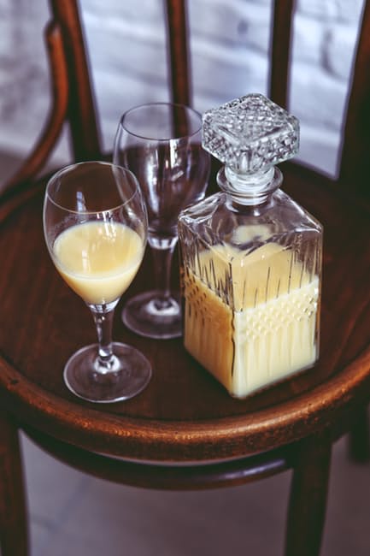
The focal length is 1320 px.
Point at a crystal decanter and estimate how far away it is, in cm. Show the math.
Position in the image: (250, 256)
Endpoints: (250, 94), (250, 392)
Size in pixels = 392 - 94 = 298 px
Actual size: about 21.7 cm
Depth = focal length * actual size / size in pixels = 1320 * 21.7 / 298 = 96.1 cm
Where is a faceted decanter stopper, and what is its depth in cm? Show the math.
Position in the image: (250, 134)
Endpoints: (203, 132), (298, 136)
Size in pixels = sqrt((298 - 203)^2 + (136 - 132)^2) = 95 px
Actual size: about 6.6 cm
Depth = focal length * actual size / size in pixels = 1320 * 6.6 / 95 = 91.7 cm
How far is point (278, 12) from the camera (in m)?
1.286
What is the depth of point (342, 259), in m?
1.153
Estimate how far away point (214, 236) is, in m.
0.959
